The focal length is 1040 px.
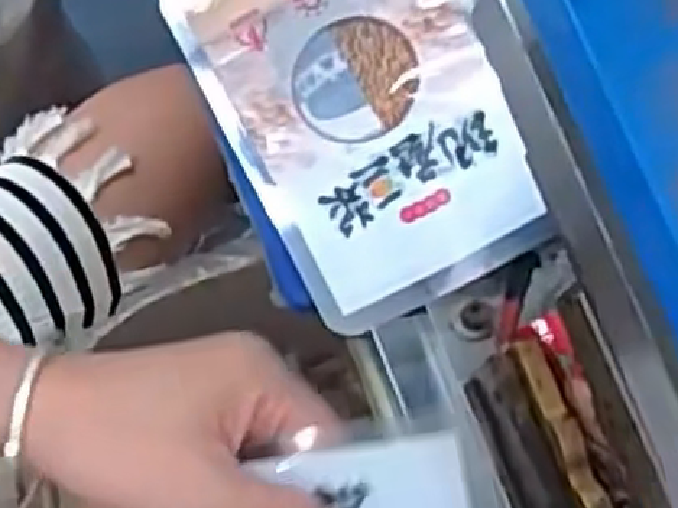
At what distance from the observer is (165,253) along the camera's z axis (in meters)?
0.574

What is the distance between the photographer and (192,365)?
32.0 centimetres

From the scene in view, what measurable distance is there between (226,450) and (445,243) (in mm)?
136

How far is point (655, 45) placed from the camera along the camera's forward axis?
0.676 feet

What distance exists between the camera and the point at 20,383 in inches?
12.37

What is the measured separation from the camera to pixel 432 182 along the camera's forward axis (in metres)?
0.414

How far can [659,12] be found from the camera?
0.682 feet

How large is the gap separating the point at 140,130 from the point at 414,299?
0.234m

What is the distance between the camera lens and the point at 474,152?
410 mm

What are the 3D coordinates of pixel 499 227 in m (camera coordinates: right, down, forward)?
(0.058, -0.009, 0.405)

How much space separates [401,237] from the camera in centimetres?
41.2

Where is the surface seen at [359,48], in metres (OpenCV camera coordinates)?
(0.006, -0.081, 0.425)

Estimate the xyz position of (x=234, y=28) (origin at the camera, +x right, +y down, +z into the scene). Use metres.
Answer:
(-0.045, -0.092, 0.430)

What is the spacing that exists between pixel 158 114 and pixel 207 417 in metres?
0.307

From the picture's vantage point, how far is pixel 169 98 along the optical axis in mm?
595

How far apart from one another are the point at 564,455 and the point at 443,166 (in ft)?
0.391
